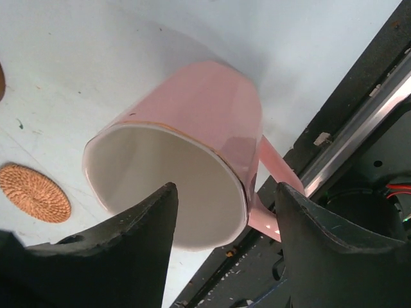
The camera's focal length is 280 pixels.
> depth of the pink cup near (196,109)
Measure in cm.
13.0 centimeters
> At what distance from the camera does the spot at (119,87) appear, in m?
0.241 meters
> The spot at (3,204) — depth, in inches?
16.4 inches
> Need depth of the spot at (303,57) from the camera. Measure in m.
0.183 meters
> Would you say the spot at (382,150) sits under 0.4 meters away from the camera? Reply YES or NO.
YES
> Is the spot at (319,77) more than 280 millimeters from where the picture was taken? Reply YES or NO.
NO
